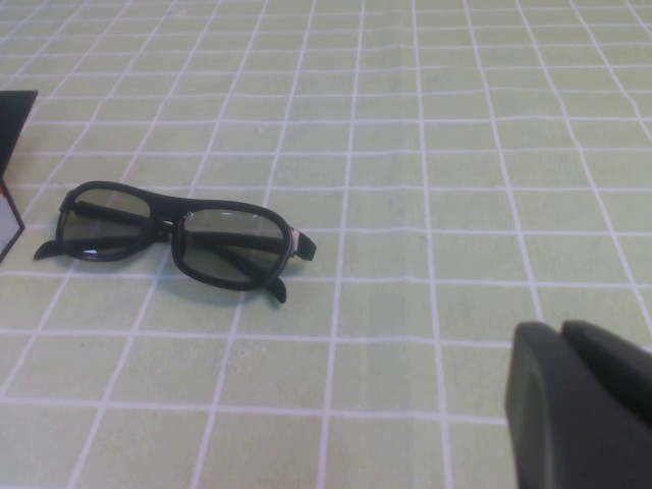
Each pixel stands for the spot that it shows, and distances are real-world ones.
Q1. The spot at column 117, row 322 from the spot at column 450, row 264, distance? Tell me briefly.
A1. 17.1 centimeters or so.

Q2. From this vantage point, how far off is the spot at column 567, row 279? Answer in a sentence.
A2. The camera is 31.1 centimeters from the spot at column 567, row 279.

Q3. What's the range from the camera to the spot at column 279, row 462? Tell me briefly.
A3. Somewhere near 24.6 centimeters.

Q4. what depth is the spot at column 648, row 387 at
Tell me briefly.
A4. About 7.7 centimeters from the camera.

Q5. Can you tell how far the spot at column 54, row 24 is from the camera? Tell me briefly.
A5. The depth is 61.0 centimeters.

